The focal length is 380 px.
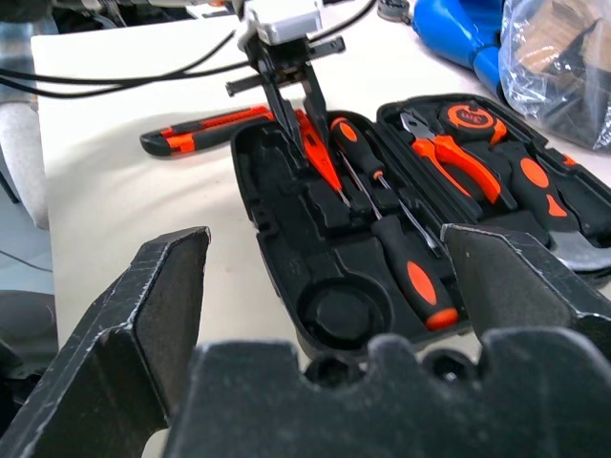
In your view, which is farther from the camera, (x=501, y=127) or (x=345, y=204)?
(x=501, y=127)

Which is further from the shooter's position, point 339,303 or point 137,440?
point 339,303

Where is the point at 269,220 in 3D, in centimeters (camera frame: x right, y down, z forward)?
(-2.2, -0.5, 26.9)

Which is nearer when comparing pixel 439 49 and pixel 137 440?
pixel 137 440

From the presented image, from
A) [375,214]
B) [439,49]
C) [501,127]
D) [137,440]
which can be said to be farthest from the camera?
[439,49]

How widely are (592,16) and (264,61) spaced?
1.091 feet

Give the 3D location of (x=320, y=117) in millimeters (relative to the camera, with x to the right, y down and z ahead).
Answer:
(16, -94, 321)

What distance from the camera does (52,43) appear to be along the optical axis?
20.11 inches

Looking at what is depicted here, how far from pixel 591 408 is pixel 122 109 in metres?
0.45

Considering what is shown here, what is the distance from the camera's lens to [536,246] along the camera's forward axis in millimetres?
71

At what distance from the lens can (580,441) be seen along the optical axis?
0.04m

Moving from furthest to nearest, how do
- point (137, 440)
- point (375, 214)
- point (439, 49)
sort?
point (439, 49) > point (375, 214) > point (137, 440)

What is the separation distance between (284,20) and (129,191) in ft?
0.60

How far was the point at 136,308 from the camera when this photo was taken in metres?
0.06

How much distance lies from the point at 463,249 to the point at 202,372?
6.8 centimetres

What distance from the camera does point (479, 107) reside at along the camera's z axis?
0.40 m

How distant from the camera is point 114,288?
0.213 feet

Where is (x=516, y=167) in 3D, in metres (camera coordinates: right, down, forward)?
(0.188, -0.053, 0.328)

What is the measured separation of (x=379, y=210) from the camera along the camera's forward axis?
29.5cm

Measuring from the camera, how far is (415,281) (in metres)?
0.24

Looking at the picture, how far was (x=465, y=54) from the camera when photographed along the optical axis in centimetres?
48.2

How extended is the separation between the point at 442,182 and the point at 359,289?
12.5 cm

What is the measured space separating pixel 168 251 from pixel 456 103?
16.10 inches
